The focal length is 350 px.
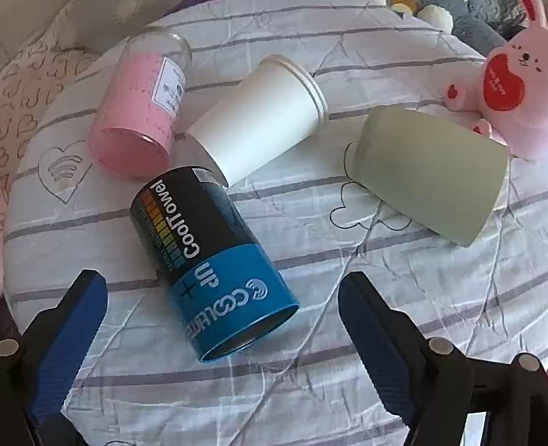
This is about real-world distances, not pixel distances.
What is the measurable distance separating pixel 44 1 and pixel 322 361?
2.08m

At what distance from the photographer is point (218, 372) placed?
0.20 meters

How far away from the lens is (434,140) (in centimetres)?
20.6

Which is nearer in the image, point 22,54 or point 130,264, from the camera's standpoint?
point 130,264

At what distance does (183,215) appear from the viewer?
0.618ft

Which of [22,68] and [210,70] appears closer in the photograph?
[210,70]

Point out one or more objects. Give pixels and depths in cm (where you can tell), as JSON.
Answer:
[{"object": "large pink bunny toy", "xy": [523, 91]}, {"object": "striped cloth", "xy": [427, 307], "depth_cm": 22.1}, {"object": "grey-green mug", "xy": [427, 176], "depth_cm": 20.9}, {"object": "white paper cup", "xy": [262, 119], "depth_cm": 23.5}, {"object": "black-and-blue CoolTowel canister", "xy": [217, 267], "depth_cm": 17.5}, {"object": "pink glass cup", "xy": [137, 111]}]

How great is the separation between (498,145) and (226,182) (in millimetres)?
192

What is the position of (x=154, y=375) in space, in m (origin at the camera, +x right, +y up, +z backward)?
(-0.073, -0.100, -0.201)

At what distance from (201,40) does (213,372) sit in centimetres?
33.7

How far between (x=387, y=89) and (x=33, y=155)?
357mm

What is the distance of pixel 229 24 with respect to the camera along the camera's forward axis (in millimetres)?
366

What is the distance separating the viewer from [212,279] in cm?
17.3

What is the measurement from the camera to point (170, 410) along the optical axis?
0.627 ft

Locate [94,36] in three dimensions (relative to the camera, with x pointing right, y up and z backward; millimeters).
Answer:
(-598, 629, -953)

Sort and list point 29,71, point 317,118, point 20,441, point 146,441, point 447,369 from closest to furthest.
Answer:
1. point 20,441
2. point 447,369
3. point 146,441
4. point 317,118
5. point 29,71

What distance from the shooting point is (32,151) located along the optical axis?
28.3 centimetres

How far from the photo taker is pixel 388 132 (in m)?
0.22
